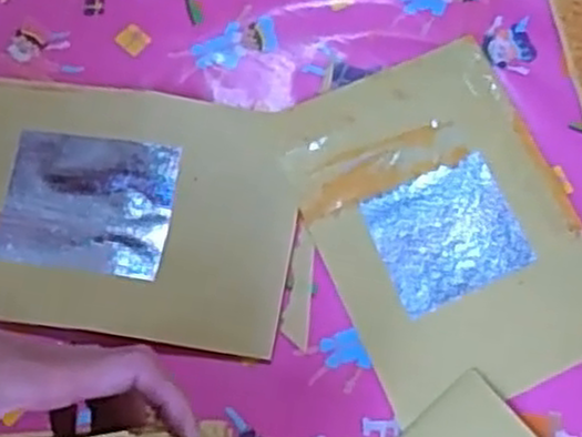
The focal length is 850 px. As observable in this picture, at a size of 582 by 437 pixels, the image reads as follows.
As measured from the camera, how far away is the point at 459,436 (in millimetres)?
502

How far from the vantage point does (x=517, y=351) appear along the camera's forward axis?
0.516 metres

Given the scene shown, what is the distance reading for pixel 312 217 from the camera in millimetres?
546

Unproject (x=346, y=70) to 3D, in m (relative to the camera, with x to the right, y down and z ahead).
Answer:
(0.038, -0.102, 0.574)

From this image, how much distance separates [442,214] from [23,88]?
0.292m

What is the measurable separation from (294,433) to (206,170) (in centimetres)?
17.4

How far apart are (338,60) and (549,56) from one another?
0.147m

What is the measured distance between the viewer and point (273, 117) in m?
0.559

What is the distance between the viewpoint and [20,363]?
1.174 ft

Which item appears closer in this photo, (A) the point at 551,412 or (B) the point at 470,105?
(A) the point at 551,412

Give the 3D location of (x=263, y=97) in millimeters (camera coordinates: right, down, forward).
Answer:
(-19, -83, 574)

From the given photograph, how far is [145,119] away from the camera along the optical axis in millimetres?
561

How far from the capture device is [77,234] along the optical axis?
547 mm

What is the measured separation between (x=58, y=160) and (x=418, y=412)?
0.280 metres

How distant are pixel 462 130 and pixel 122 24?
249mm

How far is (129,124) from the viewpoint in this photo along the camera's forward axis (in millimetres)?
561

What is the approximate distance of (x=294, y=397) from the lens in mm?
515

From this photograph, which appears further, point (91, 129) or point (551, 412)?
point (91, 129)

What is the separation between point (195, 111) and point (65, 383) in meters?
0.243

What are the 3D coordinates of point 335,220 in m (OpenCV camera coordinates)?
(0.029, 0.001, 0.545)
